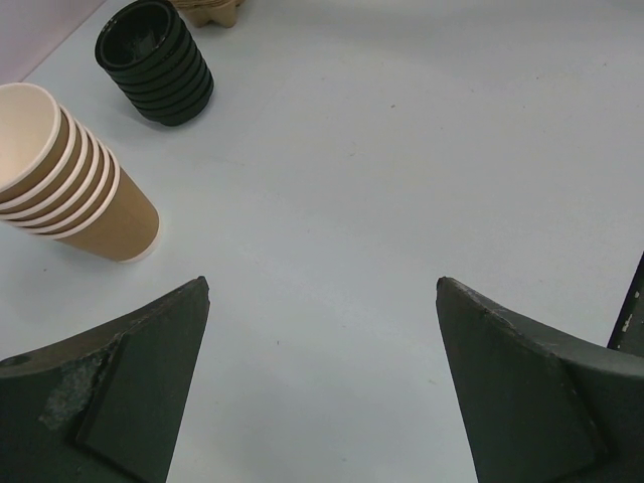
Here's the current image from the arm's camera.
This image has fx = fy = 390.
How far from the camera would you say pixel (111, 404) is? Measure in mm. 83 mm
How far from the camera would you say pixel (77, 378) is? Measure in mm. 72 mm
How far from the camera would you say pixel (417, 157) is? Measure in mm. 372 mm
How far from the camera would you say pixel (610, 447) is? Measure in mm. 63 mm
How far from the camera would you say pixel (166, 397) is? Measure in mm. 111 mm
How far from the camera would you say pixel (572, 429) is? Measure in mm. 69 mm
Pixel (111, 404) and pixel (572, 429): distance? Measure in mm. 91 mm
